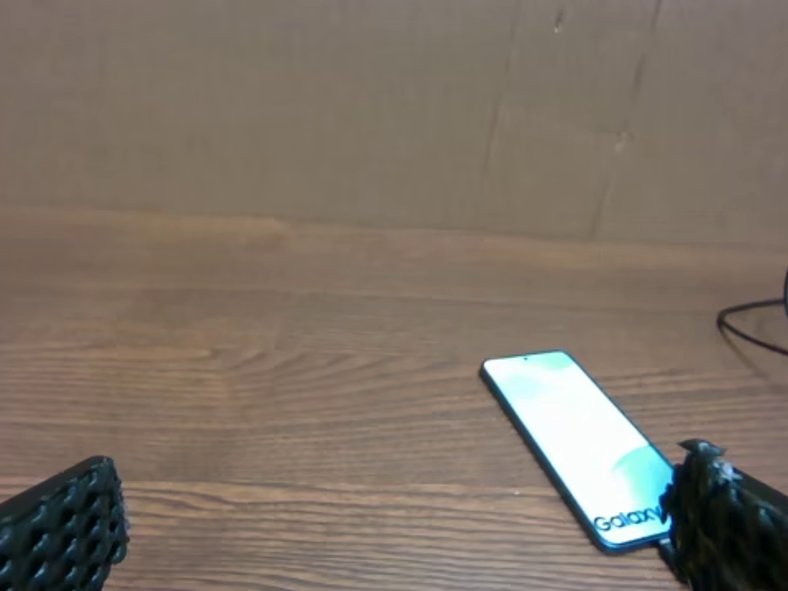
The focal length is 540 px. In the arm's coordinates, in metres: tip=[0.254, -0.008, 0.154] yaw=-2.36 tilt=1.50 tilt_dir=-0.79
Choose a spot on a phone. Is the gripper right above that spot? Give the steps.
Phone: pixel (606, 468)
Going straight down, the gripper lands: below the picture
Gap right in the picture ~ 0.151 m
Gap up in the picture ~ 0.156 m
Picture right, in the arm's axes = (cos(yaw), sin(yaw)) = (cos(-2.36), sin(-2.36)) = (-0.710, -0.704)
Picture up, in the arm's axes = (-sin(yaw), cos(yaw)) = (0.704, -0.710)
Move = gap right * picture right + gap up * picture up = 0.151 * (-0.710, -0.704) + 0.156 * (0.704, -0.710) = (0.003, -0.217) m
Goal = tip + move = (0.254, -0.008) + (0.003, -0.217) = (0.257, -0.225) m
Distance to move = sqrt(0.003**2 + (-0.217)**2) = 0.217 m
Lined up (within 0.02 m)? 0.217 >= 0.02, so no
